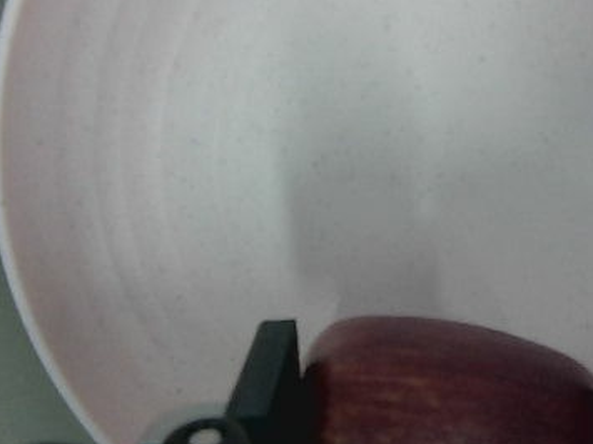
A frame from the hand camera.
- Measure the straight-line distance from the surface at 423,99 to the surface at 84,104. (in centimetres)
- 7.3 cm
- Measure the straight-line distance from the surface at 94,99 to the surface at 303,2. (in centimetres)
- 4.9 cm
- Measure the straight-line distance from the surface at 366,229 to the surface at 381,379. (in centimetres)
- 6.0 cm
- Is the surface at 303,2 more remote from the camera than the surface at 381,379?
- Yes
- Where along the depth axis is the surface at 94,99, counting from the camera? (in centimetres)
- 17.4 cm
